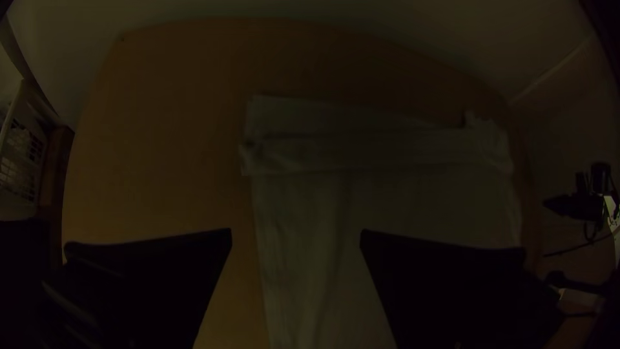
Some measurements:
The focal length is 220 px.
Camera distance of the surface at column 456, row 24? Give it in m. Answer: 0.355 meters.
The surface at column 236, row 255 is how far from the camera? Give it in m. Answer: 0.213 meters.
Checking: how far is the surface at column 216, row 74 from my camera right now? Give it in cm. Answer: 27.6 centimeters.
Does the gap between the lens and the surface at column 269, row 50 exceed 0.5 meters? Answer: No.
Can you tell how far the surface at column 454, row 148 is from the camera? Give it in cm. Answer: 33.3 centimeters.
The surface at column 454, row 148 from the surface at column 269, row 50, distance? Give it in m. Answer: 0.364 meters.
